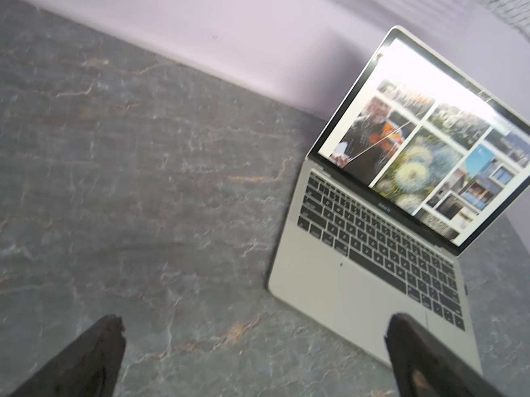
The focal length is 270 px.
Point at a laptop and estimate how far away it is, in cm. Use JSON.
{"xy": [422, 159], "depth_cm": 41.3}
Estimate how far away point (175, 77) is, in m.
0.42
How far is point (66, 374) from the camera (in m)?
0.07
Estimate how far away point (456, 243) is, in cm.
44.8
